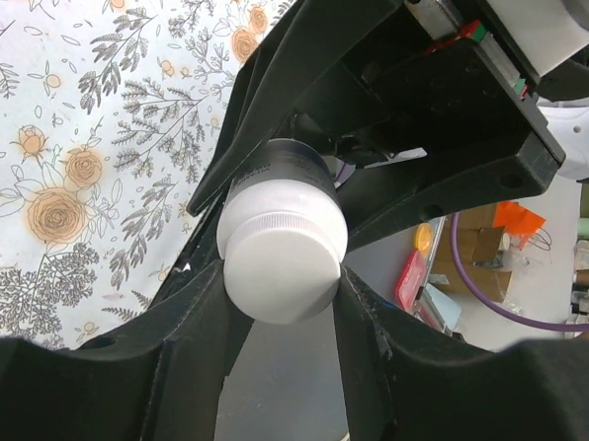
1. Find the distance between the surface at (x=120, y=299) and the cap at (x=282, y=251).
Between the surface at (x=120, y=299) and the cap at (x=282, y=251), the distance is 248 mm.
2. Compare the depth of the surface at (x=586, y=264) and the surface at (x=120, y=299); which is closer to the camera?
Between the surface at (x=586, y=264) and the surface at (x=120, y=299), the one closer to the camera is the surface at (x=120, y=299).
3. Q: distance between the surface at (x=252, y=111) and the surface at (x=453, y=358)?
The distance of the surface at (x=252, y=111) from the surface at (x=453, y=358) is about 111 mm.
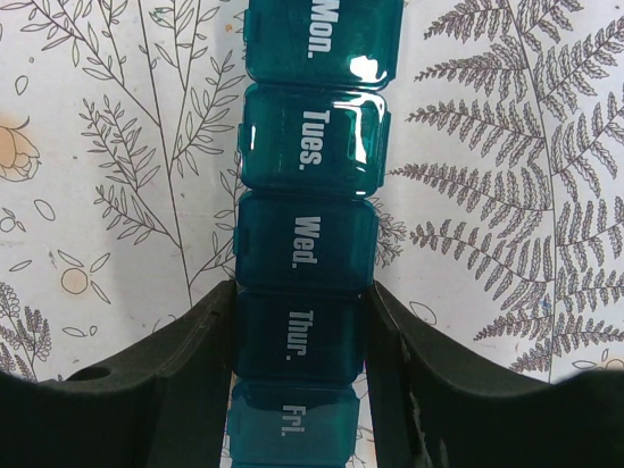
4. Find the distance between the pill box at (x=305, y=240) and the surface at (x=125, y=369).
Between the pill box at (x=305, y=240) and the surface at (x=125, y=369), the distance is 62 mm.
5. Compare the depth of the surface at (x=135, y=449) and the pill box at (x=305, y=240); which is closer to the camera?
Between the surface at (x=135, y=449) and the pill box at (x=305, y=240), the one closer to the camera is the surface at (x=135, y=449).
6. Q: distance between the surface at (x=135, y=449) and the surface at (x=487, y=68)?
The distance of the surface at (x=135, y=449) from the surface at (x=487, y=68) is about 139 mm.
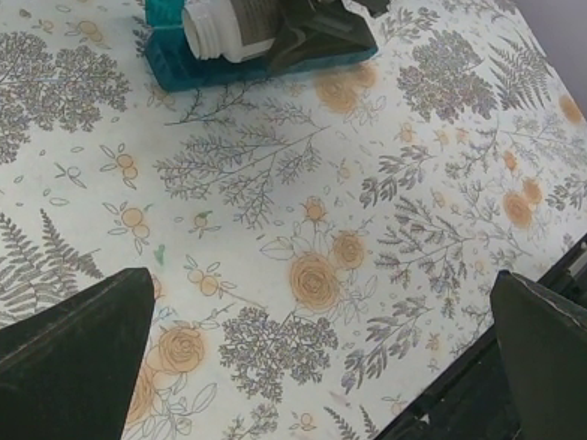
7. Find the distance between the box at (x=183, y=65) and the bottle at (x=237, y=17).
Between the box at (x=183, y=65) and the bottle at (x=237, y=17), the distance is 62 mm.
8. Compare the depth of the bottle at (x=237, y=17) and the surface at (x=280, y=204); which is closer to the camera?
Between the bottle at (x=237, y=17) and the surface at (x=280, y=204), the one closer to the camera is the bottle at (x=237, y=17).
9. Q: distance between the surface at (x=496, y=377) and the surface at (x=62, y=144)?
The distance of the surface at (x=496, y=377) from the surface at (x=62, y=144) is about 359 mm.
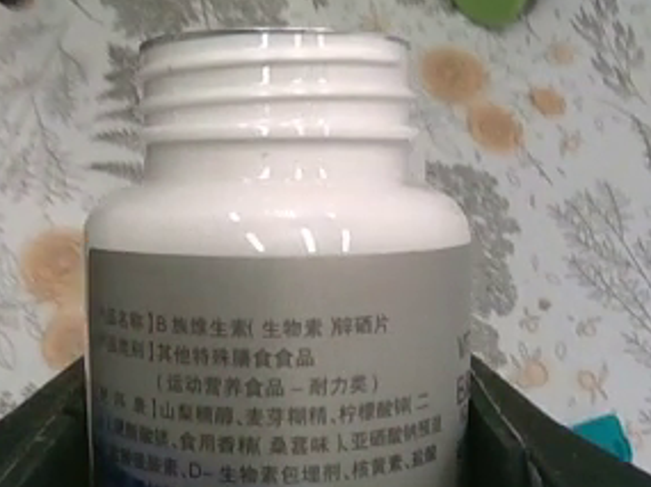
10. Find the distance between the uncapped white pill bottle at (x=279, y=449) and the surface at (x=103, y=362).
Between the uncapped white pill bottle at (x=279, y=449) and the surface at (x=103, y=362), the distance is 24 mm.
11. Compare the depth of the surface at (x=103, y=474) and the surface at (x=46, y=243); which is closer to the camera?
Between the surface at (x=103, y=474) and the surface at (x=46, y=243), the one closer to the camera is the surface at (x=103, y=474).
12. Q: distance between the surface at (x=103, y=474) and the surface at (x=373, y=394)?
The distance of the surface at (x=103, y=474) from the surface at (x=373, y=394) is about 35 mm.
